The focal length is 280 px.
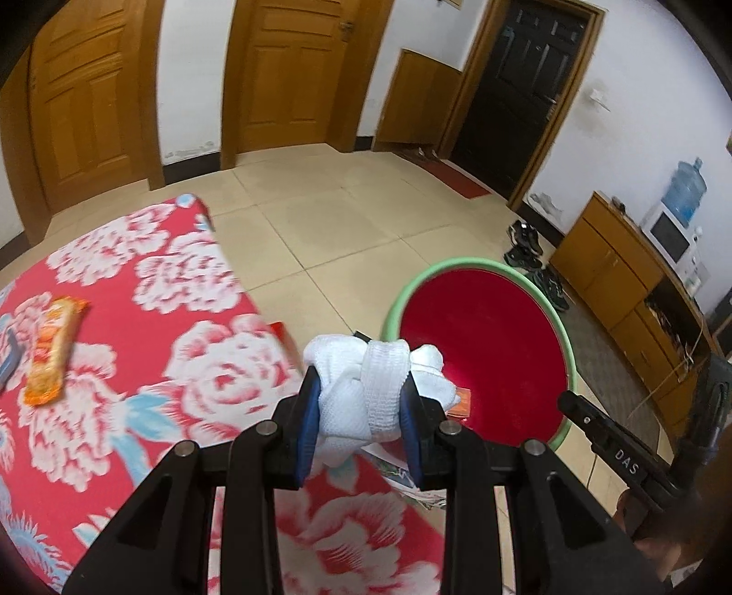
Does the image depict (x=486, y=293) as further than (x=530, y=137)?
No

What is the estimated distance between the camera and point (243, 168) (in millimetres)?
1436

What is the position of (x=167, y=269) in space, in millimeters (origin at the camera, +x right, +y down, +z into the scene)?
(-176, -30, 209)

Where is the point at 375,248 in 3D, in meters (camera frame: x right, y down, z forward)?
(0.054, -0.232, 1.187)

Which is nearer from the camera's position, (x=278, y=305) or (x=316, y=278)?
(x=278, y=305)

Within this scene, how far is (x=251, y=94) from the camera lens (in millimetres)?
1283

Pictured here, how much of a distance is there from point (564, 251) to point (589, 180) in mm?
708

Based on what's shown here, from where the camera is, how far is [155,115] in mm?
868

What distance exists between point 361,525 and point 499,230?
6.050ft

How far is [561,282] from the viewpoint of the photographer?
4.517 feet

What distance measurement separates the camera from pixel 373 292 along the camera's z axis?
101.9 cm

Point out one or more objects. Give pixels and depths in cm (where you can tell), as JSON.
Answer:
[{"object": "orange snack wrapper", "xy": [53, 350]}, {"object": "bundled white cloth", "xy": [366, 385], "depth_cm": 10.5}, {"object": "bin", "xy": [481, 270], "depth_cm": 32.9}, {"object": "red floral cloth", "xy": [137, 348], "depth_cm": 15.7}]

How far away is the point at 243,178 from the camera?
1.36 metres

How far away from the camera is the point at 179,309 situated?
0.19m

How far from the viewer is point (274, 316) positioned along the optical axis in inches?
33.87

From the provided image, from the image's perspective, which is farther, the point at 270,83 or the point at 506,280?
the point at 270,83

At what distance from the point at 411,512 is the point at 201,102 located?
5.524 ft

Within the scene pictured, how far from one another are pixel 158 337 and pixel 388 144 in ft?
7.56
